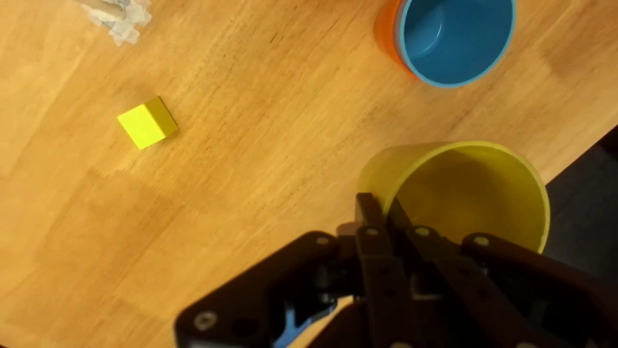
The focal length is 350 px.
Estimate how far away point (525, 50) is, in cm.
34.6
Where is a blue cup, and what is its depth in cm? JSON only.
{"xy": [451, 43], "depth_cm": 29.8}
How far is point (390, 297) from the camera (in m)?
0.09
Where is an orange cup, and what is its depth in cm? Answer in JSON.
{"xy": [386, 34], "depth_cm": 27.0}
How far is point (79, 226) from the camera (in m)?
0.38
